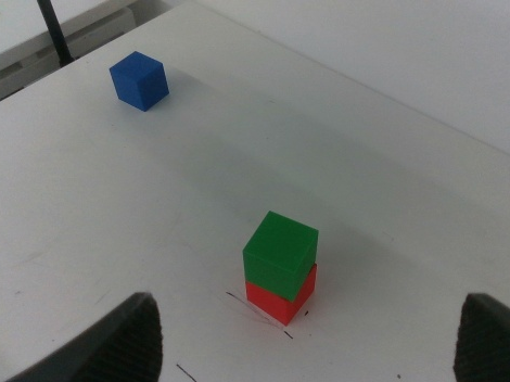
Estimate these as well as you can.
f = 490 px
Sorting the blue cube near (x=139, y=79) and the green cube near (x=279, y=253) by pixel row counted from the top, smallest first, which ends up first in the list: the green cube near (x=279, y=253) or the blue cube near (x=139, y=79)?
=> The blue cube
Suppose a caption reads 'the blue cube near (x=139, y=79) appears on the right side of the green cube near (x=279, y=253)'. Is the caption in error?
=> Yes
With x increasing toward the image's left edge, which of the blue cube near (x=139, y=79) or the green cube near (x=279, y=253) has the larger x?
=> The blue cube
